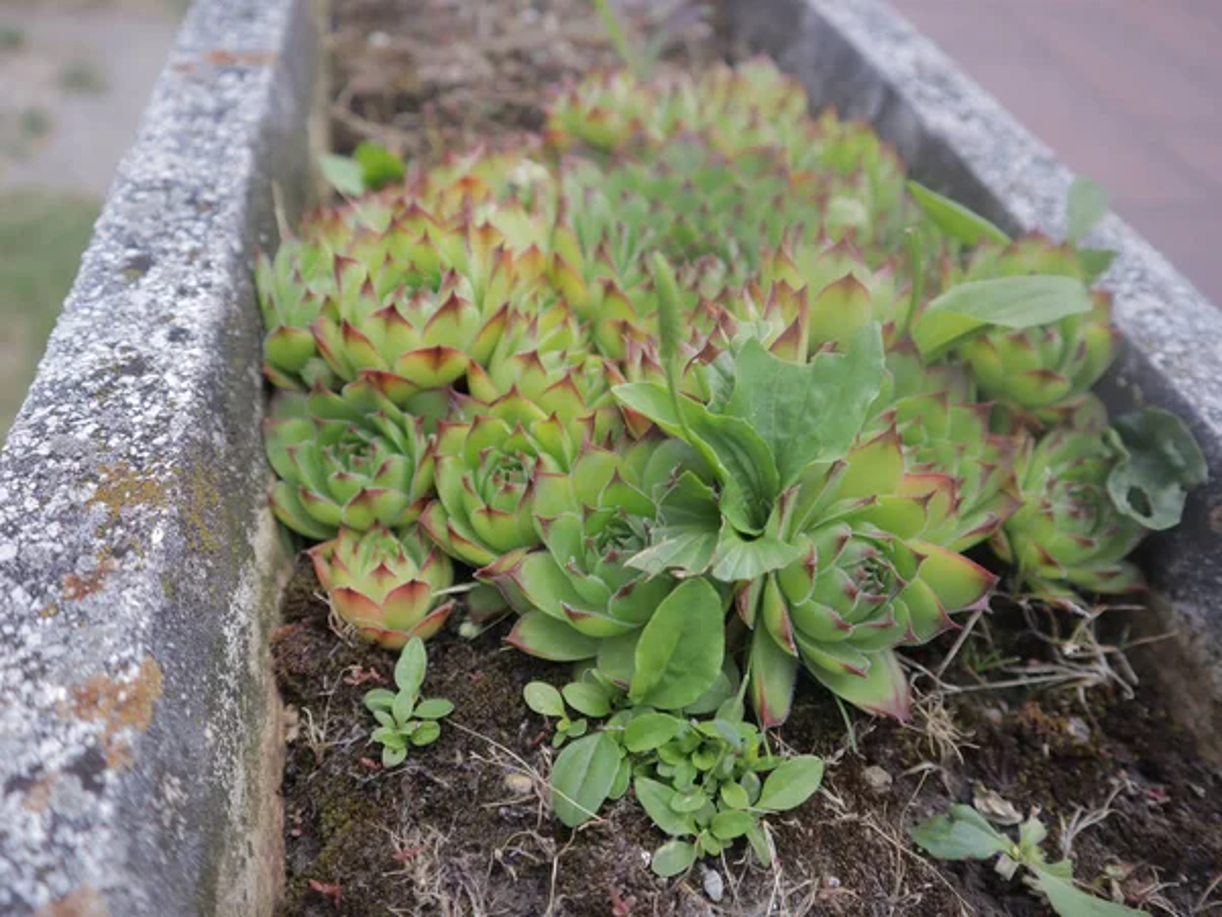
Compute the depth of the broad green leaf at [996, 308] in camera coordinates. Answer in a sentence. Answer: I'd estimate 52 cm.
I'd like the real length of the succulent rosette at [858, 581], please. Tell me briefly. Answer: Around 9 cm long.
In this picture, how far from the camera is the succulent rosette at [858, 581]? Tell me briefly. Answer: 47 cm from the camera.
